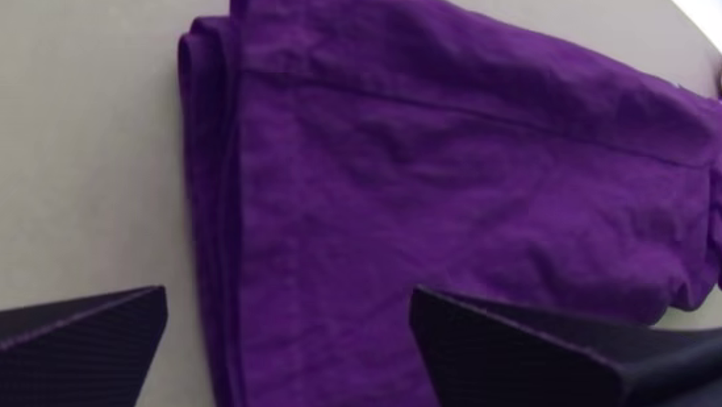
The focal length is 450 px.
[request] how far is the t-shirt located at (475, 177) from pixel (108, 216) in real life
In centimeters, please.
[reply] 15.7
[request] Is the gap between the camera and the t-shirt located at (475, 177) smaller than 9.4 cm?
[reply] no
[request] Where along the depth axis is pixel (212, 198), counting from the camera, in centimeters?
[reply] 15.3
